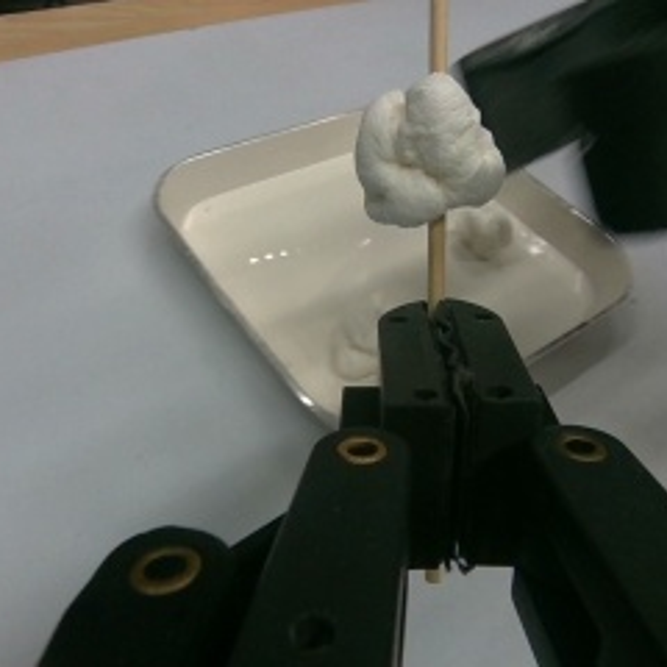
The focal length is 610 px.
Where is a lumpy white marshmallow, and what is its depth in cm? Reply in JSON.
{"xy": [429, 162], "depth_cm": 11.5}
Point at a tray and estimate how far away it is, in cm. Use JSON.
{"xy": [309, 270], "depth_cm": 23.8}
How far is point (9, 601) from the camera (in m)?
0.152
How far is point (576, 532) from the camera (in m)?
0.060
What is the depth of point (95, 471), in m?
0.176
